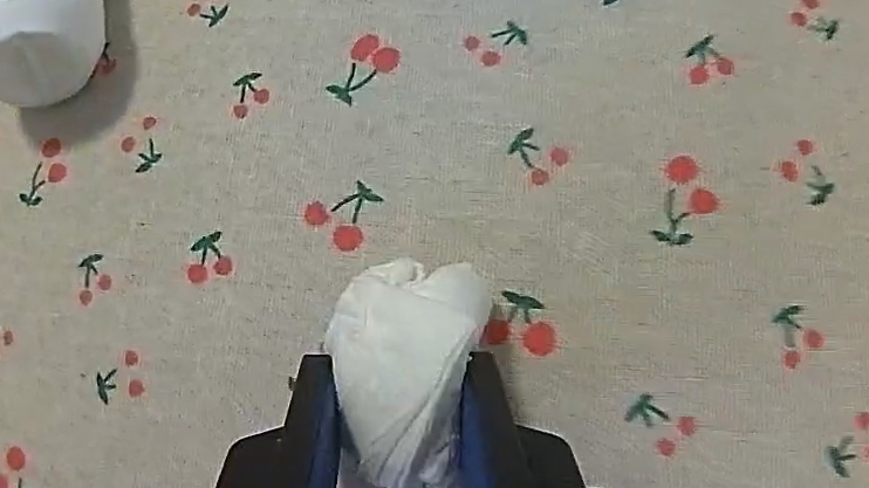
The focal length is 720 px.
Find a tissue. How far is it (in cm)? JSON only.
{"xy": [409, 364], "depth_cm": 10.6}
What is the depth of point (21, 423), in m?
0.144
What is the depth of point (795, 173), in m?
0.133
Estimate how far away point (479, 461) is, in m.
0.089
